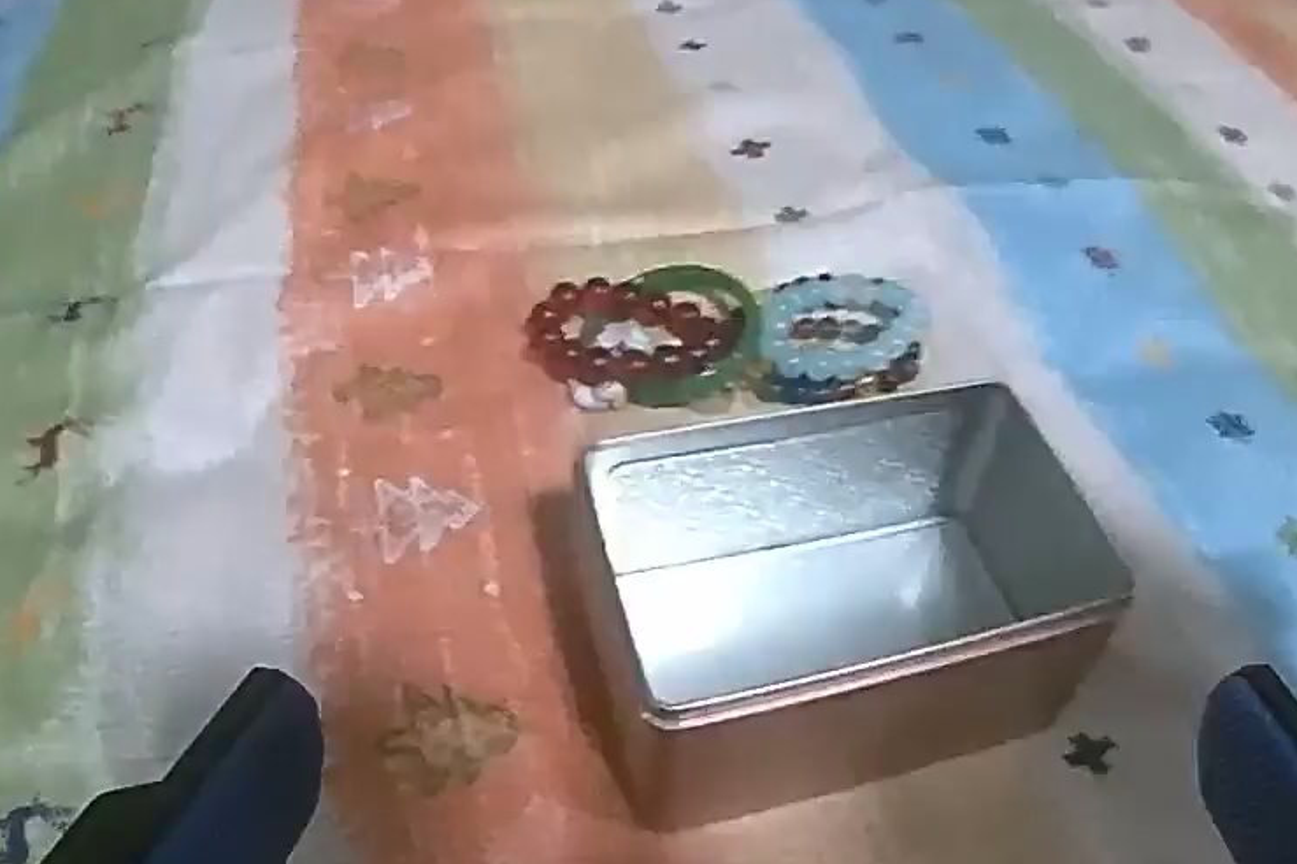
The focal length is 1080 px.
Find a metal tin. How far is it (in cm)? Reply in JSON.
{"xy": [834, 597], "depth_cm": 34.8}
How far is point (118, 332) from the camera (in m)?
0.387
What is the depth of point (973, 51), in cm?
65.1
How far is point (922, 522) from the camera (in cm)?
37.0
